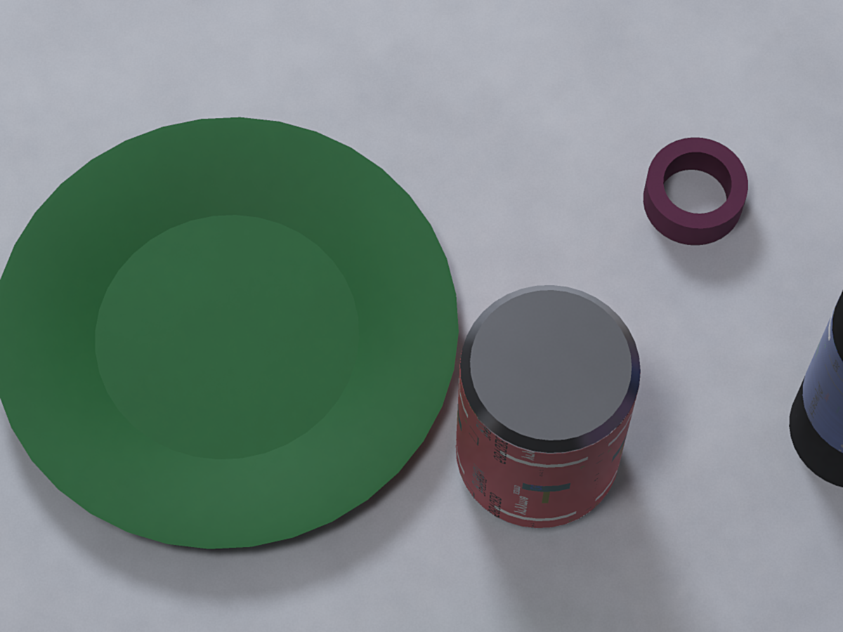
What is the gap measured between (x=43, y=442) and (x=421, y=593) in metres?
0.181

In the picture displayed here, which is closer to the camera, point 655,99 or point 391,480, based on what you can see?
point 391,480

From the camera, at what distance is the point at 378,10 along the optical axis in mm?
1111

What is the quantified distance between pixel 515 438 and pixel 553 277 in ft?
0.533

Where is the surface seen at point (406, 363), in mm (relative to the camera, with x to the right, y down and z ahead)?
(-7, 22, 1026)

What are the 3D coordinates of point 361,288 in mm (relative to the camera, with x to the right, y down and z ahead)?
(-28, -13, 1047)

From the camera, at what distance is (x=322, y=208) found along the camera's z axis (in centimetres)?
105.9

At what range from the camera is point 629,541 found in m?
1.006

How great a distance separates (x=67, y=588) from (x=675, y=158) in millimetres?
343

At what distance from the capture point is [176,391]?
1.029m

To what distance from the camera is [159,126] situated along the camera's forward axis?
1086 mm

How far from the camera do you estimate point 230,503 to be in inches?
39.38

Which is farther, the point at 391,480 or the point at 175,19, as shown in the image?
the point at 175,19

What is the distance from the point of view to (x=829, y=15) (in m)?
1.111

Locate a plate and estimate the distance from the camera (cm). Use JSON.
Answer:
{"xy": [225, 333], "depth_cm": 104.0}

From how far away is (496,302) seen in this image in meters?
0.935

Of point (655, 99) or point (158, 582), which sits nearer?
point (158, 582)

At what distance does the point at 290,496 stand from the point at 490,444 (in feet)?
0.382
